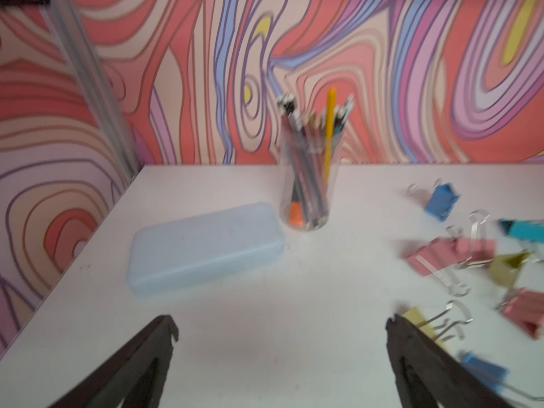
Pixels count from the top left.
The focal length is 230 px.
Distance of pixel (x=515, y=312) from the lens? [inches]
Approximately 10.1 inches.
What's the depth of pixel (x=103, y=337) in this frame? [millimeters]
264 millimeters or so.
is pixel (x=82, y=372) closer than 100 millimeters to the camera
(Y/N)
N
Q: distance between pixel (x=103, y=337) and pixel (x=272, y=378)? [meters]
roughly 0.195 meters
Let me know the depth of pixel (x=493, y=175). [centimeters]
Estimated at 45.5 centimeters.
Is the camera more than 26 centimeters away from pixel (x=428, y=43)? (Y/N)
Y
